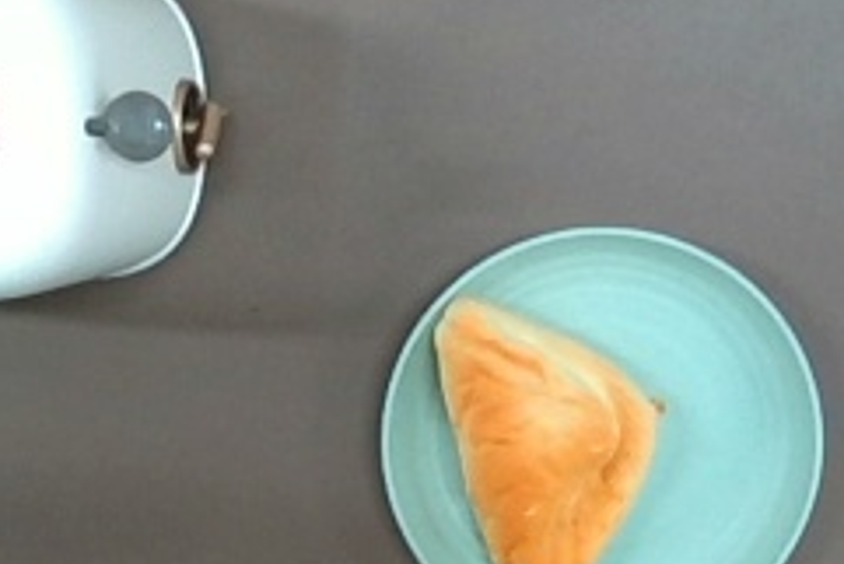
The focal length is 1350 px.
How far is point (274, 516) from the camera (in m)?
0.642
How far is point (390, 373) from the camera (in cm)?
62.8
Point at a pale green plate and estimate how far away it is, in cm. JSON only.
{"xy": [726, 502], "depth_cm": 62.9}
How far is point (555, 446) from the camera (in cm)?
58.7
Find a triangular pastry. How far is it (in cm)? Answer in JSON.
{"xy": [555, 425], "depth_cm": 58.5}
